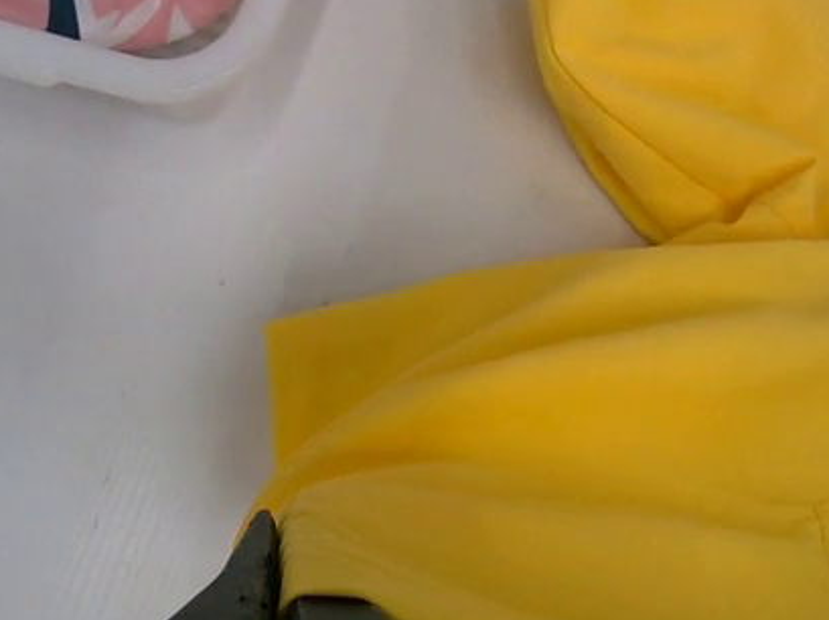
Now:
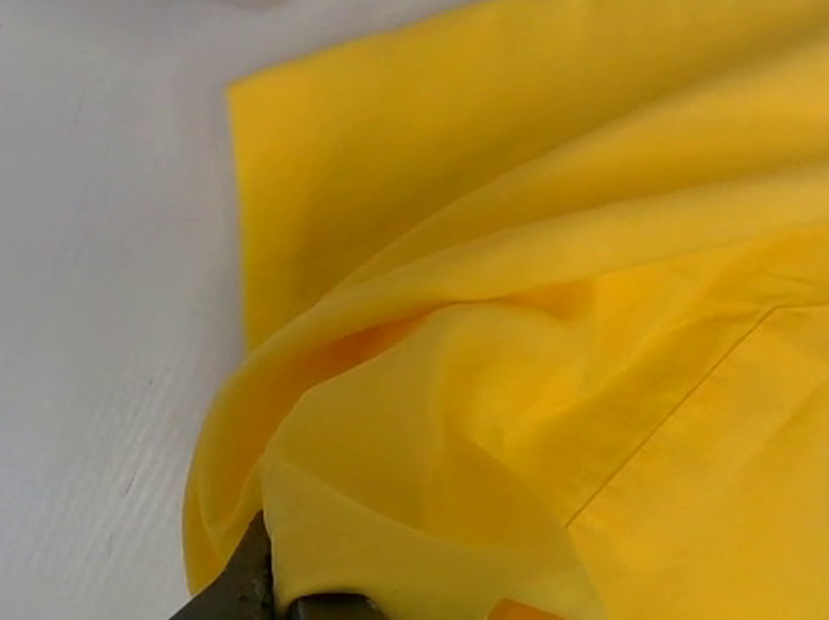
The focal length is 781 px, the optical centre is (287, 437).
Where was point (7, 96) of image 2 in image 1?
[7, 193]
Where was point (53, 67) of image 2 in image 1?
[42, 171]
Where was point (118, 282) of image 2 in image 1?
[96, 324]
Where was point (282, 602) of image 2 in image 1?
on the gripper
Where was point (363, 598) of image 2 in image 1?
on the gripper
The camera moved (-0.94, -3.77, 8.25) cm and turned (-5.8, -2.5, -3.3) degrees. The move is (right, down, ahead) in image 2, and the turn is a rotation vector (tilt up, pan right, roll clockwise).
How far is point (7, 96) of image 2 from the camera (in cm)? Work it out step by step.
Same point in image 1: (7, 193)
Lens distortion: small
Without the rotation = (7, 193) rotated by (5.8, 2.5, 3.3) degrees = (52, 92)
Disparity in x = 52 - 7 = 45 px
Pixels from centre = 52 - 287 = -235 px
Depth = (focal length × move right - pixels from centre × move ahead) / disparity = (781 × (-0.94) - (-235) × 8.25) / 45 = (-734.14 - (-1938.75)) / 45 = 1204.61 / 45 = 26.8 cm
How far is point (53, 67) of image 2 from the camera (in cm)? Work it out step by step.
Same point in image 1: (42, 171)
Lens distortion: small
Without the rotation = (42, 171) rotated by (5.8, 2.5, 3.3) degrees = (88, 70)
Disparity in x = 88 - 53 = 35 px
Pixels from centre = 88 - 287 = -199 px
Depth = (focal length × move right - pixels from centre × move ahead) / disparity = (781 × (-0.94) - (-199) × 8.25) / 35 = (-734.14 - (-1641.75)) / 35 = 907.61 / 35 = 25.9 cm
